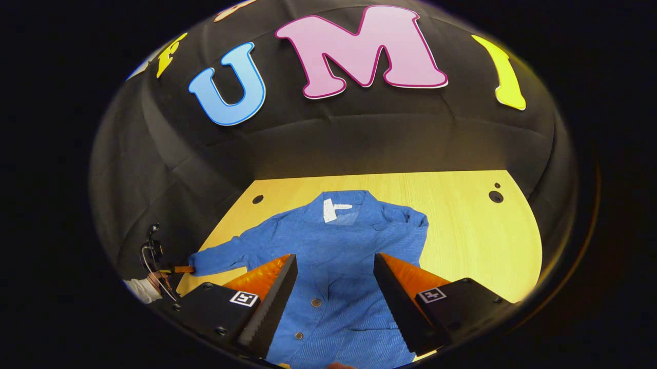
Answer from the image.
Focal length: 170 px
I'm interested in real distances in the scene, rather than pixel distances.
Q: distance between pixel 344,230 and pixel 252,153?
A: Pixel 344,230 and pixel 252,153 are 48.2 cm apart.
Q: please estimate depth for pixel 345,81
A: Pixel 345,81 sits 30.8 cm from the camera.
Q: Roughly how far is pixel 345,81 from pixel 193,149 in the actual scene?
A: The Euclidean distance from pixel 345,81 to pixel 193,149 measures 79.4 cm.
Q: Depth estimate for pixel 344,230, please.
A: The estimated depth of pixel 344,230 from the camera is 39.5 cm.
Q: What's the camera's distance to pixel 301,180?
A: Pixel 301,180 sits 66.3 cm from the camera.
